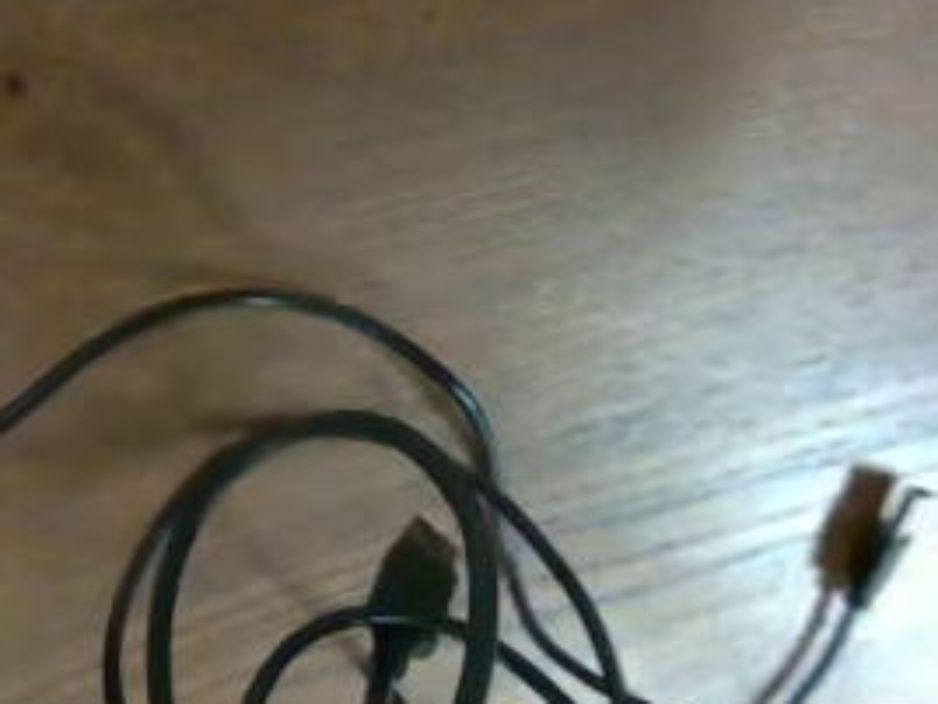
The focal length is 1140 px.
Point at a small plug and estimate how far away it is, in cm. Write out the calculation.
Location: (869, 520)
Edge pixels: (834, 590), (894, 479)
Apparent size = sqrt((894 - 834)**2 + (590 - 479)**2) = 126 px
True size ~ 3.3 cm
Distance = focal length * true size / apparent size = 1140 * 3.3 / 126 = 29.9 cm
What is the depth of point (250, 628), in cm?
25.5
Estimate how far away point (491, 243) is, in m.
0.237
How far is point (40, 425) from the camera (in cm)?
22.4
